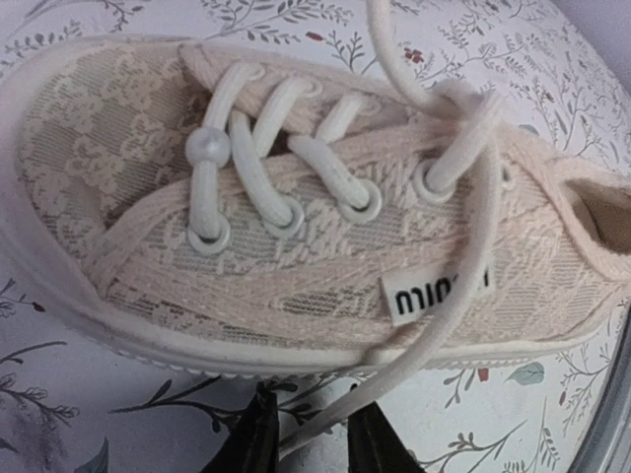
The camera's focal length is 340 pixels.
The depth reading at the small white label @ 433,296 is 7 centimetres.
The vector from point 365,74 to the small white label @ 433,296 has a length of 13 centimetres.
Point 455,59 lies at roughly 19 centimetres from the camera.
